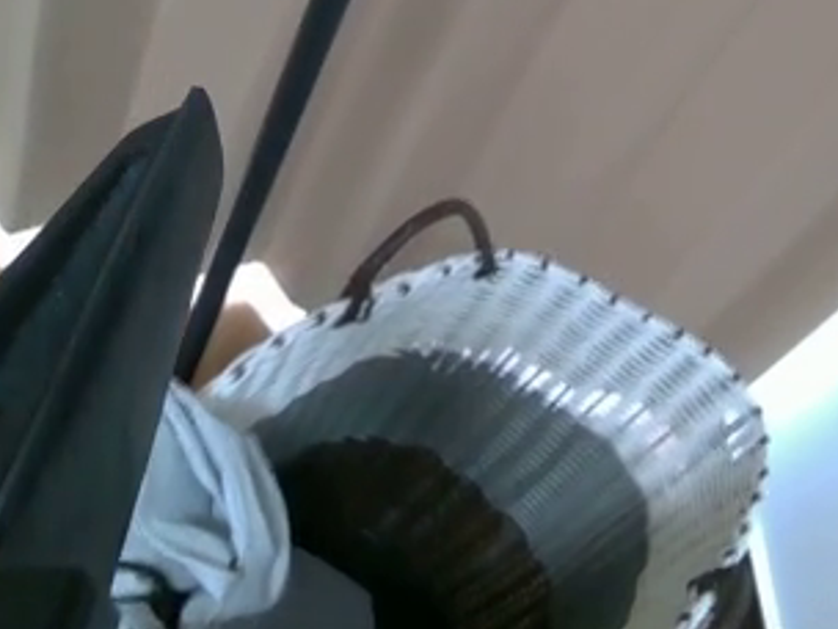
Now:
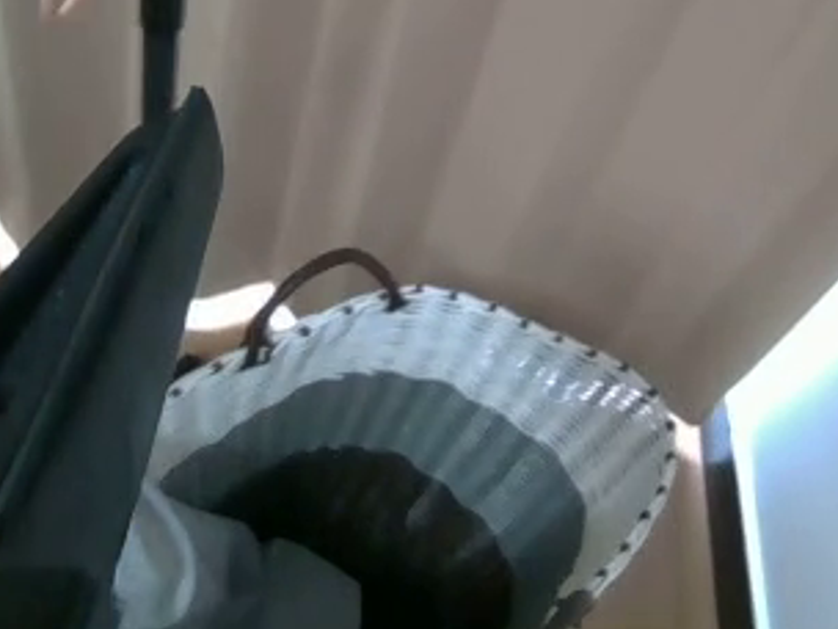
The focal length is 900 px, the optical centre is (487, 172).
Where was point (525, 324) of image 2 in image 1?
[613, 300]
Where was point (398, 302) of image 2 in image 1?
[490, 267]
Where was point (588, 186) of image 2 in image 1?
[620, 184]
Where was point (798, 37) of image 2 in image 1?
out of view
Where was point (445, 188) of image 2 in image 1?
[475, 175]
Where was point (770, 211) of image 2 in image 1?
[795, 220]
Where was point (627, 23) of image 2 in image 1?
[699, 13]
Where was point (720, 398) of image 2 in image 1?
hidden
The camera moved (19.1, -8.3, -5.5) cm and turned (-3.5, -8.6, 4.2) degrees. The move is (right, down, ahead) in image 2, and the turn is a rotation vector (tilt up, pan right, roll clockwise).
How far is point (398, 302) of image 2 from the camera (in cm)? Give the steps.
In image 1: (490, 267)
Lens distortion: small
With the camera's turn undone = (490, 267) rotated by (3.5, 8.6, -4.2) degrees = (631, 207)
Disparity in x = 631 − 398 = 233 px
Pixels from centre = 631 − 487 = 144 px
Depth = (focal length × move right − pixels from centre × move ahead) ÷ disparity = (900 × 19.1 − 144 × (-5.5)) ÷ 233 = (17190 − (-792)) ÷ 233 = 17982 ÷ 233 = 77.2 cm
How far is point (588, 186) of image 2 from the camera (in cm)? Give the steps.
In image 1: (620, 184)
Lens distortion: small
With the camera's turn undone = (620, 184) rotated by (3.5, 8.6, -4.2) degrees = (761, 113)
Disparity in x = 761 − 588 = 173 px
Pixels from centre = 761 − 487 = 274 px
Depth = (focal length × move right − pixels from centre × move ahead) ÷ disparity = (900 × 19.1 − 274 × (-5.5)) ÷ 173 = (17190 − (-1507)) ÷ 173 = 18697 ÷ 173 = 108.1 cm
